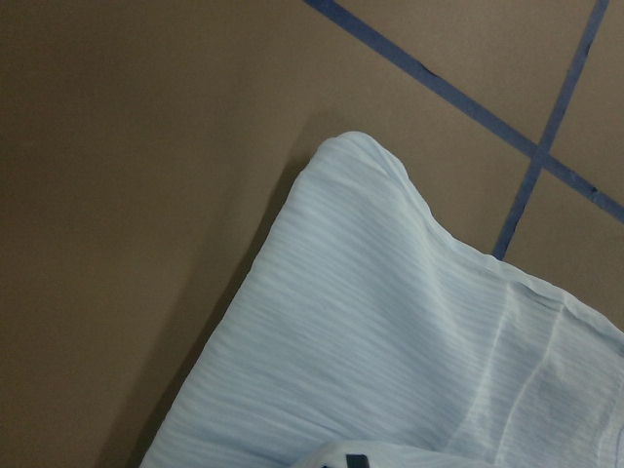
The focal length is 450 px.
How far does the camera sit from the surface at (440,58)? Use a full sentence. The photo places the surface at (440,58) at a depth of 26.5 centimeters.
Tell me the distance between the camera and the surface at (256,400). Use a full sentence. The estimated depth of the surface at (256,400) from the camera is 23.5 centimeters.
Guess how far the surface at (363,384) is from the lens. Use a full sentence. Looking through the camera, the surface at (363,384) is about 25.1 centimeters away.
What's the distance from my viewpoint to the surface at (163,24)? Use a full sentence. The range from the camera to the surface at (163,24) is 21.9 centimeters.
Distance from camera to the surface at (582,409): does it exceed 10 centimeters? Answer yes or no. Yes
How far away from the viewer does the surface at (313,88) sit? Use a full sentence. Looking through the camera, the surface at (313,88) is about 24.3 centimeters away.
Tell me if the surface at (425,231) is nearer to the camera than 15 centimeters. Answer yes or no. No
Give an estimate of the distance between the surface at (163,24) and the surface at (582,409). Use a full sentence. The segment joining the surface at (163,24) and the surface at (582,409) has a length of 34.9 centimeters.
